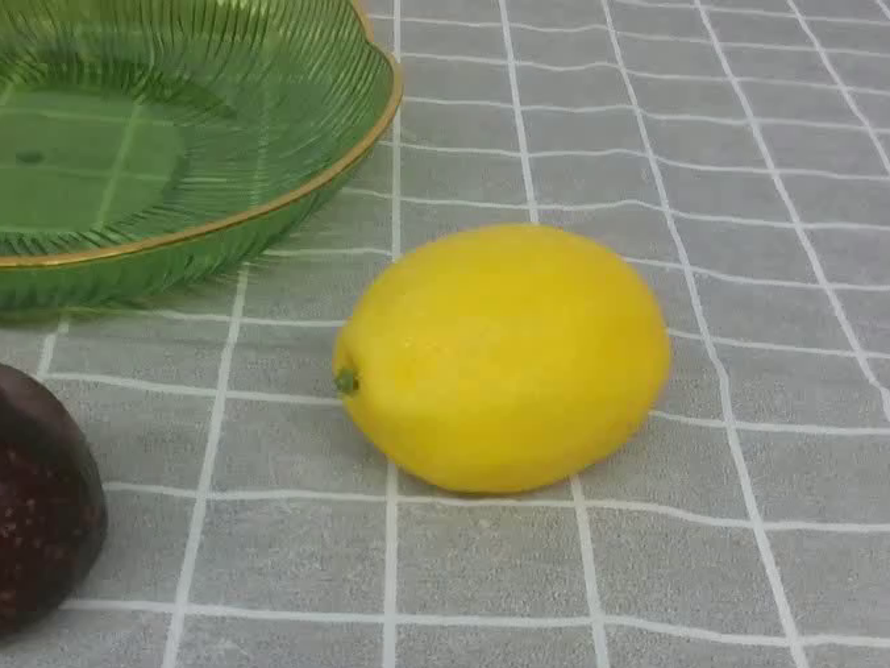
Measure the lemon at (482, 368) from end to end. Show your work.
Actual size: about 7.9 cm
Edges: (365, 433), (643, 281)
Size in pixels = sqrt((643 - 365)^2 + (433 - 281)^2) = 317 px
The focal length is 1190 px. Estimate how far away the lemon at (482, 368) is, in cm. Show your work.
Distance from the camera = focal length * actual size / size in pixels = 1190 * 7.9 / 317 = 29.7 cm
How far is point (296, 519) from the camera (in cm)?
30.4
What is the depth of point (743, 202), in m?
0.447
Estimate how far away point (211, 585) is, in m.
0.285
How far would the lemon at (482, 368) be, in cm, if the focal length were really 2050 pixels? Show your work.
Distance from the camera = focal length * actual size / size in pixels = 2050 * 7.9 / 317 = 51.1 cm
